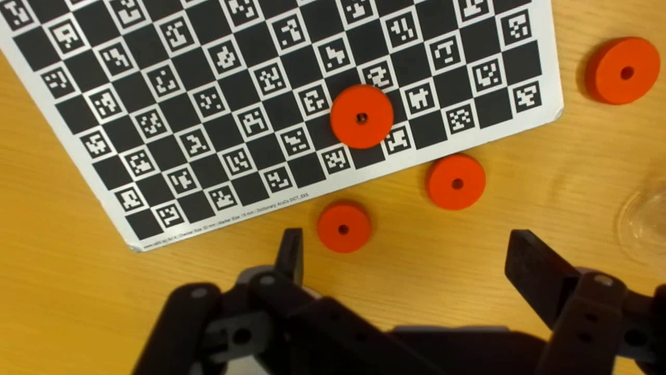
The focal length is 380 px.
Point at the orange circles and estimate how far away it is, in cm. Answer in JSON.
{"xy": [344, 239], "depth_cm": 25.8}
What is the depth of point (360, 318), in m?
0.091
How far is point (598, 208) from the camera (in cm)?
25.5
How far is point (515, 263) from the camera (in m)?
0.153
